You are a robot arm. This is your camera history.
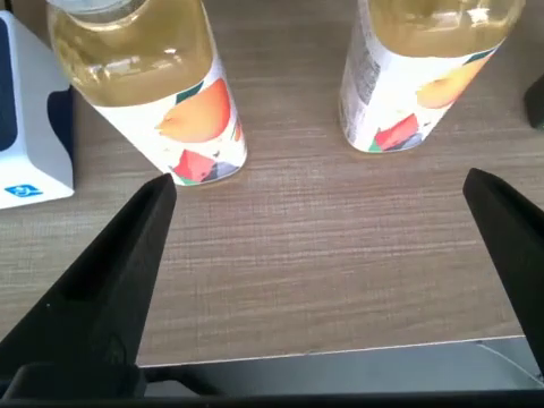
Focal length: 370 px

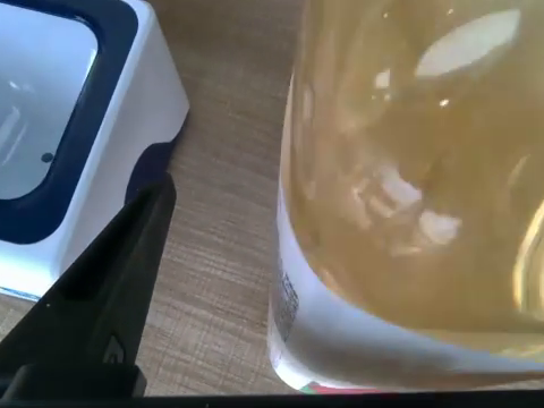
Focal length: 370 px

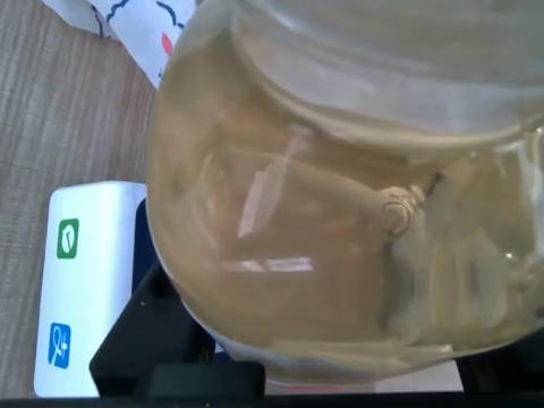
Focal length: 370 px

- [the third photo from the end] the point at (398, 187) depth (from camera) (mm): 279
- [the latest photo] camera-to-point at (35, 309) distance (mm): 187
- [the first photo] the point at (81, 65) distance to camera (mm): 155
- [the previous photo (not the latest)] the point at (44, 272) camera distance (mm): 119
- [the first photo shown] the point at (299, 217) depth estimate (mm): 277
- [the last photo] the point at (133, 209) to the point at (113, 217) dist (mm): 9
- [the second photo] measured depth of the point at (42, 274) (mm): 119
